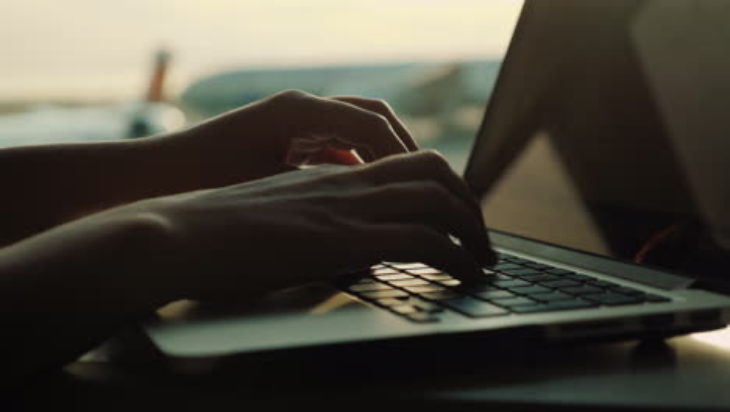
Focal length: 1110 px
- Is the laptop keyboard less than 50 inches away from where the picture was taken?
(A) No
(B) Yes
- (B)
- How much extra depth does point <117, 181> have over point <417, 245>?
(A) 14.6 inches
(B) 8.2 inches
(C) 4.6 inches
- (B)
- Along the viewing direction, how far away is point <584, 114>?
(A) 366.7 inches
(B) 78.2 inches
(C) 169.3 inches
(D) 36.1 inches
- (D)
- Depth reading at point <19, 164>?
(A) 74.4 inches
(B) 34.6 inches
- (B)
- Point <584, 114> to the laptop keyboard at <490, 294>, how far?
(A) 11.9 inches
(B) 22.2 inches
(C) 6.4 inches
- (A)
